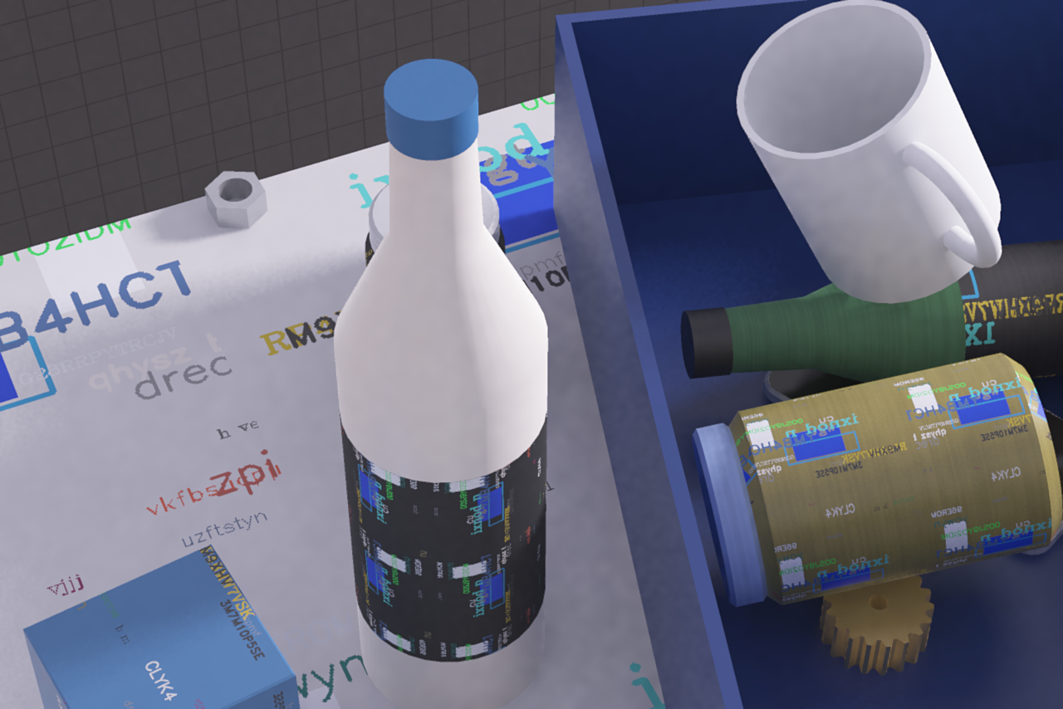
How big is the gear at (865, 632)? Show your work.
Physical size: about 4.6 cm
Endpoints: (823, 642), (931, 618)
Size in the image = sqrt((931 - 823)^2 + (642 - 618)^2) = 111 px
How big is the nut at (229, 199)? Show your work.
Physical size: about 2.9 cm
Endpoints: (206, 199), (266, 199)
Size in the image = 266 - 206 = 60 px
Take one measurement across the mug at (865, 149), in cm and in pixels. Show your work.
Physical size: about 13.0 cm
Endpoints: (804, 13), (931, 293)
Size in the image = sqrt((931 - 804)^2 + (293 - 13)^2) = 307 px
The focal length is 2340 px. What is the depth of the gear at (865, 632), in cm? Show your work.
Depth = focal length * physical size / size in the image = 2340 * 4.6 / 111 = 97.0 cm
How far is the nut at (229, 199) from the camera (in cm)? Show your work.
Depth = focal length * physical size / size in the image = 2340 * 2.9 / 60 = 113.1 cm
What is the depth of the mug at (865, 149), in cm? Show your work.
Depth = focal length * physical size / size in the image = 2340 * 13.0 / 307 = 99.1 cm
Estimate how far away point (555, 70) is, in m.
1.074
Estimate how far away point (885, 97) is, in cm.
101.2
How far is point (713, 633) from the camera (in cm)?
82.4
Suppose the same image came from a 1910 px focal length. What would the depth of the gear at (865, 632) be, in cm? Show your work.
Depth = focal length * physical size / size in the image = 1910 * 4.6 / 111 = 79.2 cm
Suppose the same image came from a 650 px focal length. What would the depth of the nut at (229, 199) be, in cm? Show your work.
Depth = focal length * physical size / size in the image = 650 * 2.9 / 60 = 31.4 cm
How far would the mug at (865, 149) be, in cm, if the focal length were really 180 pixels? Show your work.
Depth = focal length * physical size / size in the image = 180 * 13.0 / 307 = 7.6 cm
